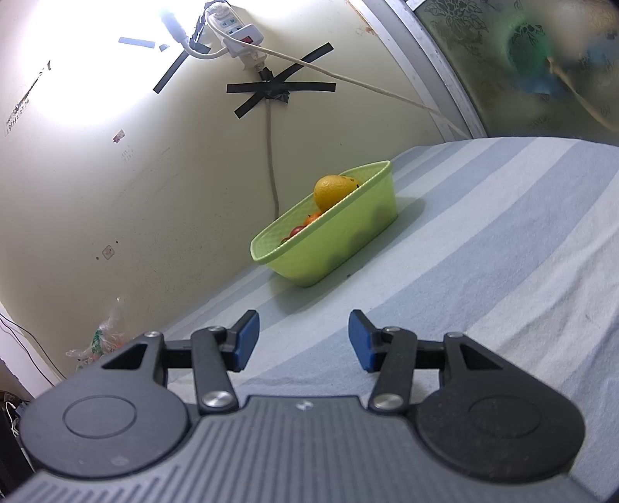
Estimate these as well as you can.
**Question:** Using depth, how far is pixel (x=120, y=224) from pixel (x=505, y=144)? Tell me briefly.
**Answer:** Taking depth into account, pixel (x=120, y=224) and pixel (x=505, y=144) are 68.1 cm apart.

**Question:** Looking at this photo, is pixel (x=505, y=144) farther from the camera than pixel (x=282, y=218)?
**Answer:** no

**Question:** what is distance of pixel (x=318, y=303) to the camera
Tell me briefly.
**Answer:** The range from the camera to pixel (x=318, y=303) is 24.4 cm.

